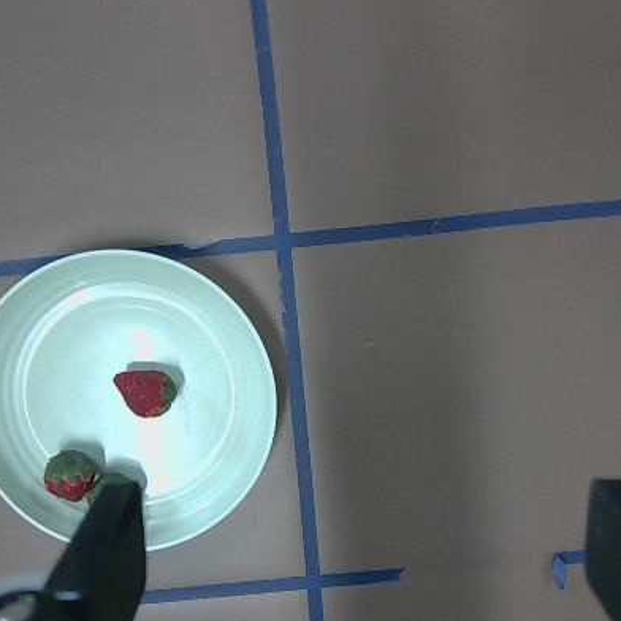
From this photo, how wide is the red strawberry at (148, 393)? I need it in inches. Looks like 1.3 in.
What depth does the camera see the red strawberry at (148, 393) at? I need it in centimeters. Roughly 45.9 cm from the viewpoint.
